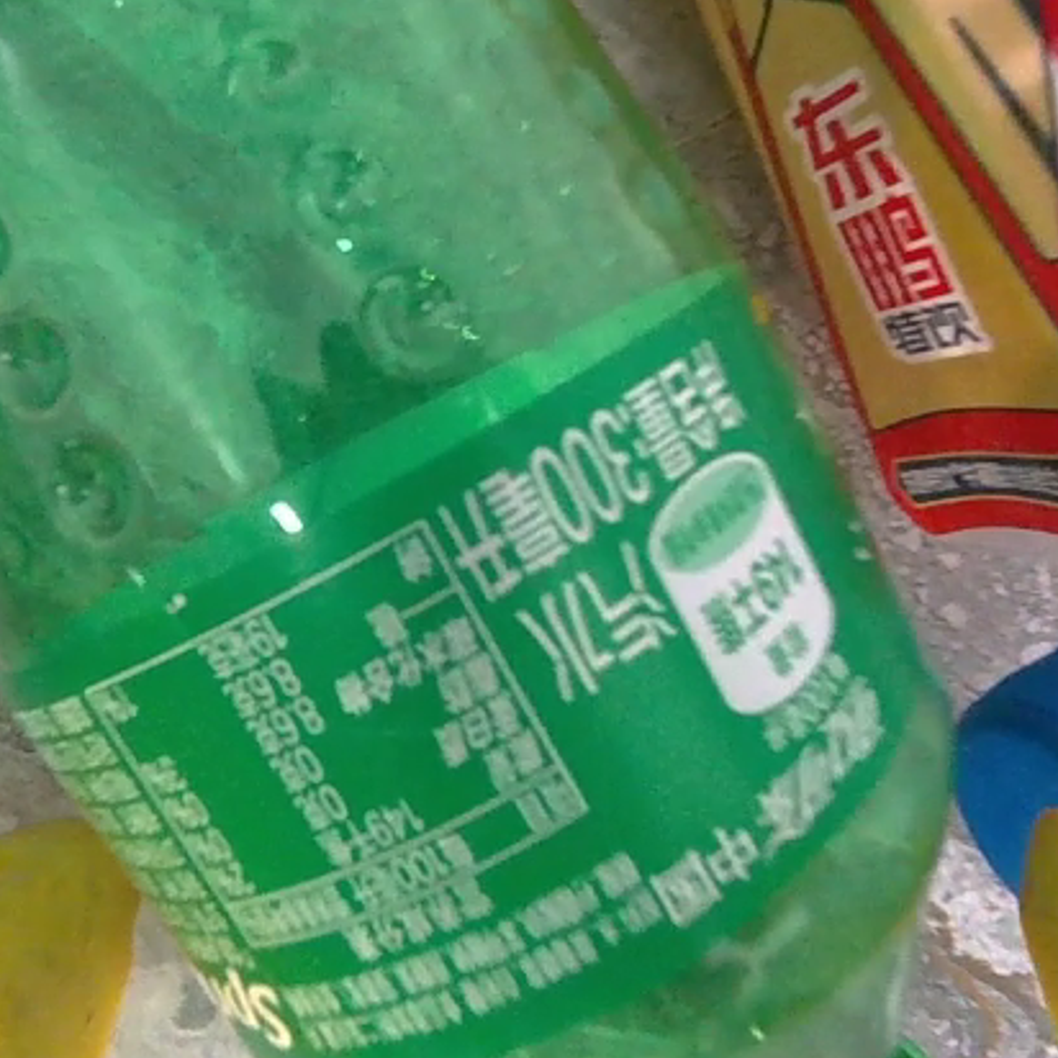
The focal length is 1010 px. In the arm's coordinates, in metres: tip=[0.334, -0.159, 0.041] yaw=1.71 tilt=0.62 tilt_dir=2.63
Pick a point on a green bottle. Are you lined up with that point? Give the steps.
Green bottle: pixel (419, 517)
Where the gripper would land if lowered vertically: (573, 871)
Error right in the image ~ -0.024 m
Error up in the image ~ 0.032 m
Image right, in the arm's axes = (cos(yaw), sin(yaw)) = (cos(1.71), sin(1.71)) = (-0.139, 0.990)
Image up, in the arm's axes = (-sin(yaw), cos(yaw)) = (-0.990, -0.139)
Move = error right * image right + error up * image up = -0.024 * (-0.139, 0.990) + 0.032 * (-0.990, -0.139) = (-0.028, -0.028) m
Goal = tip + move = (0.334, -0.159) + (-0.028, -0.028) = (0.306, -0.187) m
Length of the move = sqrt((-0.028)**2 + (-0.028)**2) = 0.040 m
Lined up (within 0.02 m)? 0.040 >= 0.02, so no
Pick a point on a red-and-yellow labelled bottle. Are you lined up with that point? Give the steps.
Red-and-yellow labelled bottle: pixel (1010, 209)
Where the gripper would land if lowered vertically: (573, 871)
Error right in the image ~ 0.030 m
Error up in the image ~ 0.058 m
Image right, in the arm's axes = (cos(yaw), sin(yaw)) = (cos(1.71), sin(1.71)) = (-0.139, 0.990)
Image up, in the arm's axes = (-sin(yaw), cos(yaw)) = (-0.990, -0.139)
Move = error right * image right + error up * image up = 0.030 * (-0.139, 0.990) + 0.058 * (-0.990, -0.139) = (-0.062, 0.022) m
Goal = tip + move = (0.334, -0.159) + (-0.062, 0.022) = (0.272, -0.137) m
Length of the move = sqrt((-0.062)**2 + 0.022**2) = 0.066 m
Lined up (within 0.02 m)? 0.066 >= 0.02, so no
